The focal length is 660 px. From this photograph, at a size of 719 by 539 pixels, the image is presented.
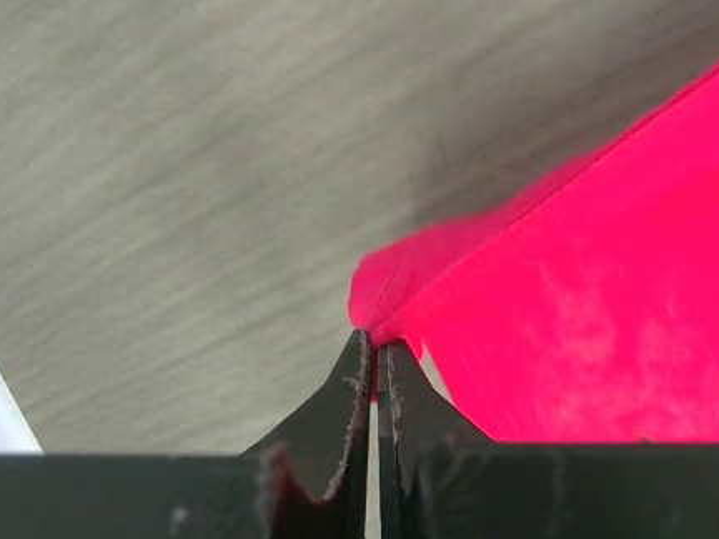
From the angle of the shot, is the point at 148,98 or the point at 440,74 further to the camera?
the point at 148,98

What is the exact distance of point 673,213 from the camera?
0.21m

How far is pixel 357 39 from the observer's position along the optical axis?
0.26 meters

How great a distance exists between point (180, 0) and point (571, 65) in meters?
0.16

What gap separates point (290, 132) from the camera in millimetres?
274

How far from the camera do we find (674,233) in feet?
0.68

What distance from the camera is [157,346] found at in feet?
1.04

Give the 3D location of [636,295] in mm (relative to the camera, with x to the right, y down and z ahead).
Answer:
(94, 9, 217)

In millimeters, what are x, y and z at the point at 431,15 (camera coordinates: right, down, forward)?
(28, -96, 246)

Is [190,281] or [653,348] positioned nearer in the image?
[653,348]

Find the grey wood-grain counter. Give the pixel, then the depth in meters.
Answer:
(162, 115), 0.291 meters

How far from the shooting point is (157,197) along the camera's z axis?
0.986 ft

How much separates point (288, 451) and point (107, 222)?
10.10 inches

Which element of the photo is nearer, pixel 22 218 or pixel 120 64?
pixel 120 64

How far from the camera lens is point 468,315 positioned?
22.7 centimetres

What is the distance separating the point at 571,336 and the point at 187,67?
193 millimetres

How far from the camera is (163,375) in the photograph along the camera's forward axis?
319mm

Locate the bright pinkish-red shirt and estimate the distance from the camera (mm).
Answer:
(693, 280), 212 mm
